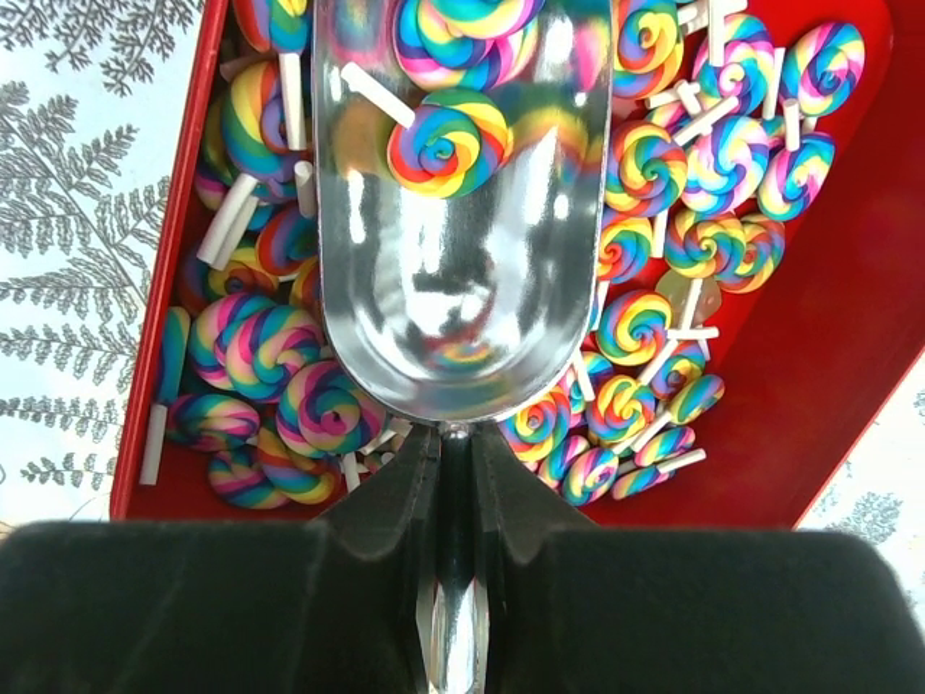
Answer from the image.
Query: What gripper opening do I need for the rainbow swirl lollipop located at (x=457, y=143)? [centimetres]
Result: Measured across, the rainbow swirl lollipop located at (x=457, y=143) comes to 2.5 centimetres.
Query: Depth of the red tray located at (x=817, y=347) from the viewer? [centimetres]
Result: Measured from the camera, the red tray located at (x=817, y=347) is 18.2 centimetres away.
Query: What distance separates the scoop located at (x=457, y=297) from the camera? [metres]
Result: Looking through the camera, the scoop located at (x=457, y=297) is about 0.127 metres away.
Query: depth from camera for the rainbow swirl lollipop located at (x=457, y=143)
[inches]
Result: The distance from the camera to the rainbow swirl lollipop located at (x=457, y=143) is 4.7 inches.
